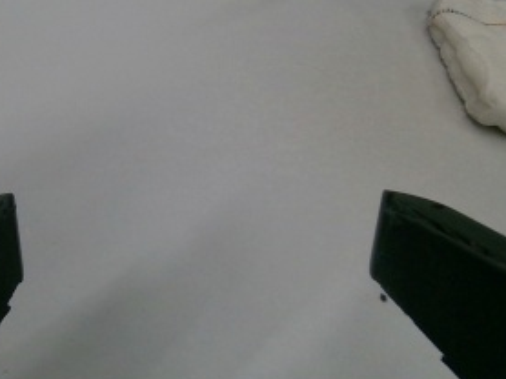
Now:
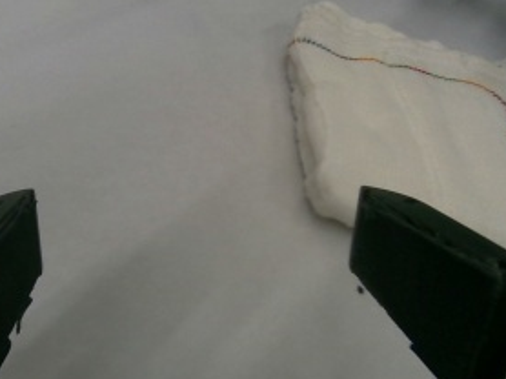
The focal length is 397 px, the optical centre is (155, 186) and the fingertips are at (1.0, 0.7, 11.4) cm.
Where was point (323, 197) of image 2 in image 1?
[490, 106]
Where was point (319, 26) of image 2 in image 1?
[459, 0]
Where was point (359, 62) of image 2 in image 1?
[496, 26]
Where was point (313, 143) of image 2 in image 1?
[473, 75]
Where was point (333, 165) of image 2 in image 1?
[498, 84]
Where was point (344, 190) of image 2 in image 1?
out of view
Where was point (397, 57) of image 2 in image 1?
out of view
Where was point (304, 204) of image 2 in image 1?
[467, 119]
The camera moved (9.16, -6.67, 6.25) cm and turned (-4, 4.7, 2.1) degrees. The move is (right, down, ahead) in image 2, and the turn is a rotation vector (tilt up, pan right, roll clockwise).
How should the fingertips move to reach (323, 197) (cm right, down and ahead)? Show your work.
In image 1: (490, 106)
Lens distortion: small
Without the rotation = (490, 106) rotated by (4, -4.7, -2.1) degrees = (439, 71)
Disparity in y = 71 - 197 = -126 px
Pixels from centre = 71 - 186 = -115 px
Depth = (focal length * move down - pixels from centre * move ahead) / disparity = (397 * (-6.67) - (-115) * 6.25) / (-126) = (-2647.99 - (-718.75)) / (-126) = -1929.24 / (-126) = 15.3 cm
Right of the camera = (x - centre x) * depth / focal length = (323 - 155) * 15.3 / 397 = 6.5 cm
Down from the camera = (y - centre y) * depth / focal length = (197 - 186) * 15.3 / 397 = 0.4 cm
Offset = (right, down, depth) - fingertips = (6.5, 0.4, 15.3) - (1.0, 0.7, 11.4) = (5.5, -0.3, 3.9) cm
Between the fingers? no
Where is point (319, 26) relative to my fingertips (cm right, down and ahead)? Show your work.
In image 1: (459, 0)
Lens distortion: small
Without the rotation = (459, 0) rotated by (4, -4.7, -2.1) degrees = (413, -34)
Disparity in x = 413 - 319 = 94 px
Pixels from centre = 413 - 155 = 258 px
Depth = (focal length * move right - pixels from centre * move ahead) / disparity = (397 * 9.16 - 258 * 6.25) / 94 = (3636.52 - 1612.5) / 94 = 2024.02 / 94 = 21.5 cm
Right of the camera = (x - centre x) * depth / focal length = (319 - 155) * 21.5 / 397 = 8.9 cm
Down from the camera = (y - centre y) * depth / focal length = (26 - 186) * 21.5 / 397 = -8.7 cm
Offset = (right, down, depth) - fingertips = (8.9, -8.7, 21.5) - (1.0, 0.7, 11.4) = (7.9, -9.4, 10.1) cm
Between the fingers? no
